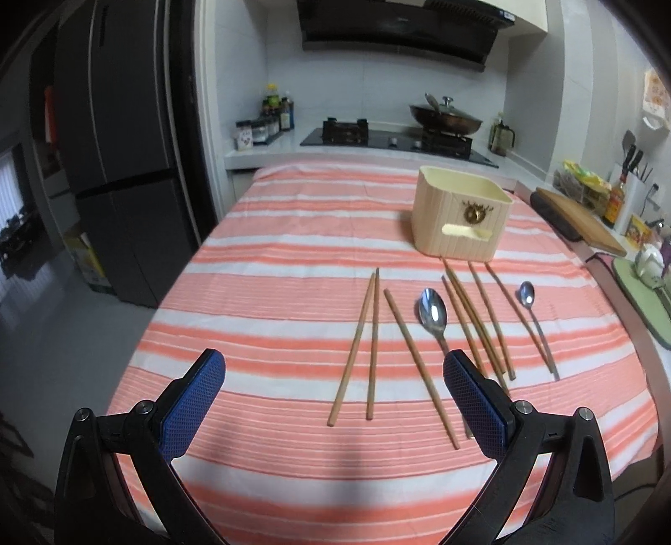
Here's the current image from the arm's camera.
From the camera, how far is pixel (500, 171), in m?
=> About 0.748 m.
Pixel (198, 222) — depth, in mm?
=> Somewhere near 856 mm.
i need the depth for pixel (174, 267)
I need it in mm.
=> Its depth is about 1016 mm.
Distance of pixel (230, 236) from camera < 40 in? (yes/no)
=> yes
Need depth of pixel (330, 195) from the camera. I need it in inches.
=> Around 23.7 in.
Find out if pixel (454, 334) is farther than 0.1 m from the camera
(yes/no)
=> yes
